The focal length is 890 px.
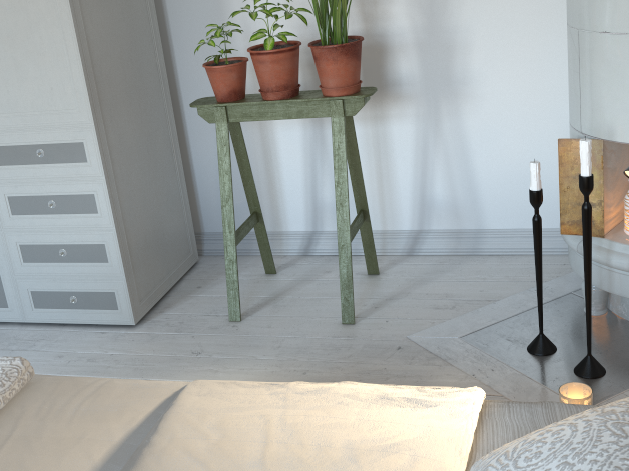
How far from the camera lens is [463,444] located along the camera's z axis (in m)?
1.43

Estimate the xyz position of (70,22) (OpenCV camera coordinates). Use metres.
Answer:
(-0.80, -0.70, 2.88)

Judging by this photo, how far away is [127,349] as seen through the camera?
3118 millimetres

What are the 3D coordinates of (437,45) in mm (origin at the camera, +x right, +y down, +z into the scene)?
(461, -716, 3332)

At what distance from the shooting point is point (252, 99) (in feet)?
10.1

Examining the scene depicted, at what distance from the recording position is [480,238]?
3.55 m

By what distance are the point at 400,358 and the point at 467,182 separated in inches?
37.4

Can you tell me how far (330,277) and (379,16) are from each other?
1025mm

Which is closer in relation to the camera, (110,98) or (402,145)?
(110,98)

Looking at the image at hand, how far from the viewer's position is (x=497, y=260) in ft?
11.4

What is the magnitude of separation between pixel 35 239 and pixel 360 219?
1.20 metres

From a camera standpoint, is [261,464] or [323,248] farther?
[323,248]

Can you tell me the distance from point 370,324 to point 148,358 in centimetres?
77

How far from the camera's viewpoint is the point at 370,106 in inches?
137

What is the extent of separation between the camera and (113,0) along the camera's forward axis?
3.14 metres

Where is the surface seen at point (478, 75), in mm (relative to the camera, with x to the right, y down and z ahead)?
(615, -602, 3334)

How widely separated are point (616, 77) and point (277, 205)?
5.34ft

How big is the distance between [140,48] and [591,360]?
1.95m

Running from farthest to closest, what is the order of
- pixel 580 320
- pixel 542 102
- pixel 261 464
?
1. pixel 542 102
2. pixel 580 320
3. pixel 261 464

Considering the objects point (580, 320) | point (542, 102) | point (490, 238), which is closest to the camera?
point (580, 320)

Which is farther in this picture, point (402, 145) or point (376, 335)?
point (402, 145)

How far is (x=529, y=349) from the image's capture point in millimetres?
2781

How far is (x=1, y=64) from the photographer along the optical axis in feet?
9.89
